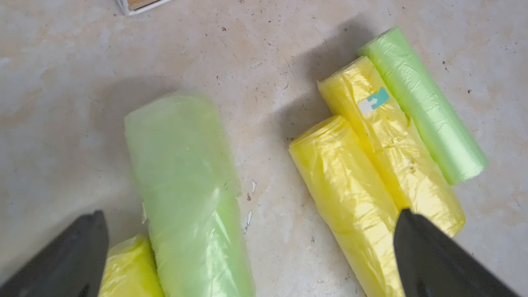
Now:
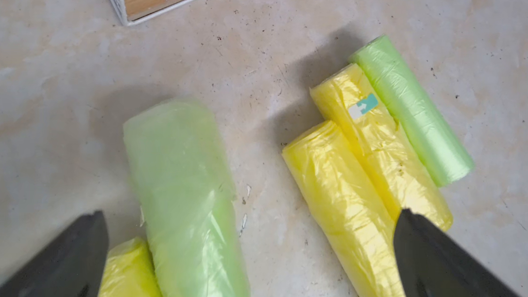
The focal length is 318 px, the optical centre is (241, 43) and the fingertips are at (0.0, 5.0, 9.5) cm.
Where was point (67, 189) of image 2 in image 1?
[67, 183]
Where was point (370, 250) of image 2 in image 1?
[380, 251]
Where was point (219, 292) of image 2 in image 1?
[224, 292]
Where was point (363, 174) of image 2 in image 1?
[373, 171]
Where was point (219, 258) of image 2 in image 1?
[223, 258]
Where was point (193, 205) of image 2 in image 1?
[197, 203]
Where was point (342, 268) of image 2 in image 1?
[349, 267]
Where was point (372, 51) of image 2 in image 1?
[383, 43]
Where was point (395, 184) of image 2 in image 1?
[406, 182]
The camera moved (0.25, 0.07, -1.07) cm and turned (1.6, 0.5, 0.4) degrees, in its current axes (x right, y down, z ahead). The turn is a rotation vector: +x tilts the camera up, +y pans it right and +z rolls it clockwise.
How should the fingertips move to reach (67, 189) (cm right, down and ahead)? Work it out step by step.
Match in image 1: (67, 183)
Lens distortion: small
With the camera's turn undone = (67, 183) rotated by (-1.6, -0.5, -0.4) degrees = (62, 196)
Shift in y = 196 - 189 = 7 px, too small to triangulate
Estimated depth ~ 23.2 cm
Right of the camera ~ -12.8 cm
Down from the camera ~ 9.9 cm
Offset = (right, down, depth) - fingertips = (-12.8, 9.9, 23.2) - (0.0, 5.0, 9.5) = (-12.8, 4.9, 13.7) cm
Between the fingers? no
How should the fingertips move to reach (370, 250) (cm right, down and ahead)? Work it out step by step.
Match in image 1: (380, 251)
Lens distortion: small
With the camera's turn undone = (380, 251) rotated by (-1.6, -0.5, -0.4) degrees = (381, 262)
Shift in y = 262 - 250 = 12 px
Pixels from centre = 262 - 43 = 219 px
Depth = (focal length * move down - pixels from centre * move ahead) / shift = (318 * 0.07 - 219 * (-1.07)) / 12 = (22.26 - (-234.33)) / 12 = 256.59 / 12 = 21.4 cm
Right of the camera ~ 8.6 cm
Down from the camera ~ 13.0 cm
Offset = (right, down, depth) - fingertips = (8.6, 13.0, 21.4) - (0.0, 5.0, 9.5) = (8.6, 8.0, 11.9) cm
Between the fingers? no
